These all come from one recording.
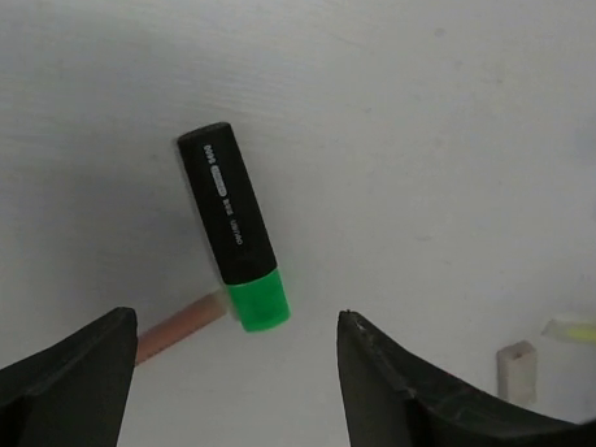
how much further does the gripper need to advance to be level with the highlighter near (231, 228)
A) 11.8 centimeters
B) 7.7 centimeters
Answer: B
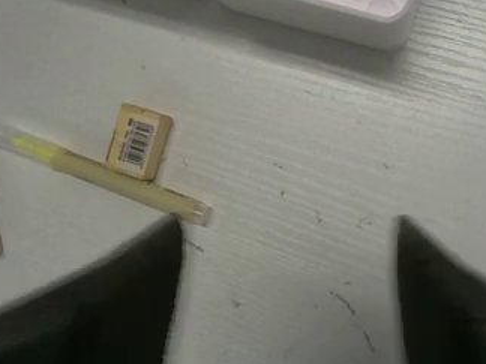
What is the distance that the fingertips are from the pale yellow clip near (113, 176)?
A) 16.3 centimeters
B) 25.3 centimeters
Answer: A
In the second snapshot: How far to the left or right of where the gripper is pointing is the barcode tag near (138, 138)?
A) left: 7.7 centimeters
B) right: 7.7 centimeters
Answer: A
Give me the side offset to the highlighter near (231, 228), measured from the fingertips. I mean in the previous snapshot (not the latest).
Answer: left: 0.5 centimeters
